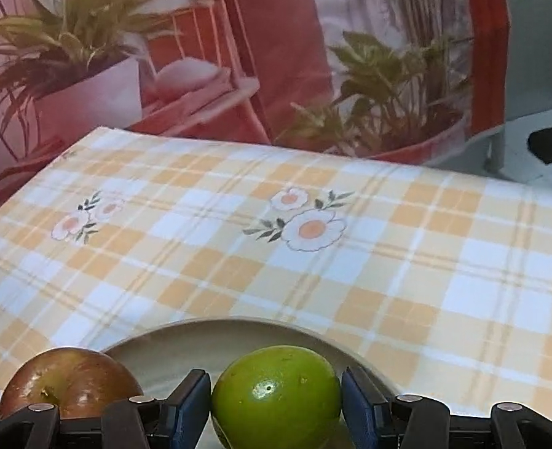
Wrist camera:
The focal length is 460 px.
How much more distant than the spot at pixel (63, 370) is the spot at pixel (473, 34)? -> 21.4 inches
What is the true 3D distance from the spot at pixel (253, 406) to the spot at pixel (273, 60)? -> 22.7 inches
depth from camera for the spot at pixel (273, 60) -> 24.5 inches
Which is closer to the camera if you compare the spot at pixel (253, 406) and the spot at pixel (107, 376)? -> the spot at pixel (253, 406)
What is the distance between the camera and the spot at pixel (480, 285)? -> 8.6 inches
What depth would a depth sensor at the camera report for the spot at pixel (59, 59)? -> 19.5 inches
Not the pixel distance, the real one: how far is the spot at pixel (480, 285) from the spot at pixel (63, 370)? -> 7.9 inches
